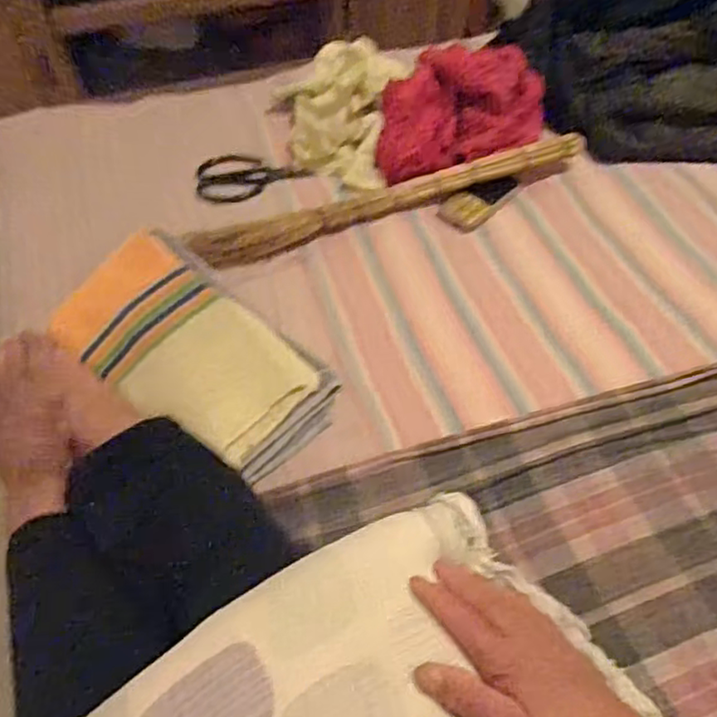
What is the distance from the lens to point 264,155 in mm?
973

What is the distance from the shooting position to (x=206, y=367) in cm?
71.0

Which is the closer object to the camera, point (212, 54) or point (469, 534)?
point (469, 534)

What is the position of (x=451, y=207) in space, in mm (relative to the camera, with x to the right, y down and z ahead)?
(122, -199, 857)

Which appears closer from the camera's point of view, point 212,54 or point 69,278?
point 69,278

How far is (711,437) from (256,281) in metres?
0.53

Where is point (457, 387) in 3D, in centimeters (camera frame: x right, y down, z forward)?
(10.7, 3.1, 69.9)

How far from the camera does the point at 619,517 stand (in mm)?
603

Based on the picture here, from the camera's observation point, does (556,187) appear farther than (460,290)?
Yes

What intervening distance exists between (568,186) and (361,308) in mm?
365

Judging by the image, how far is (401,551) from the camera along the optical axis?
1.489ft

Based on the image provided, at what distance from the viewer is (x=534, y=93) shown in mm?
941

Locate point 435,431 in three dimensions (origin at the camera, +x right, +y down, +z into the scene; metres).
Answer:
(0.079, 0.076, 0.668)

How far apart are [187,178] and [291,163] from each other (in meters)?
0.15

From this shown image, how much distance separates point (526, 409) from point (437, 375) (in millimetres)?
102

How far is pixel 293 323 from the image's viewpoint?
0.76 metres

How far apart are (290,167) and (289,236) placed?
0.17m

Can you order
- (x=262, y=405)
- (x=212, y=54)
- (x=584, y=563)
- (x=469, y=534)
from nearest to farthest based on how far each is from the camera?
1. (x=469, y=534)
2. (x=584, y=563)
3. (x=262, y=405)
4. (x=212, y=54)

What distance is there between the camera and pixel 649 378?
0.69 metres

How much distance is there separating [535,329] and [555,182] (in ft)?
0.88

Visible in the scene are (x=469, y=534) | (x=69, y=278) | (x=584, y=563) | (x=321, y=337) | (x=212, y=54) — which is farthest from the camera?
(x=212, y=54)

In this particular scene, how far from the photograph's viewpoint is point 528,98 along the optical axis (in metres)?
0.94

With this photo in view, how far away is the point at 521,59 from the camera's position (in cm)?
92.1
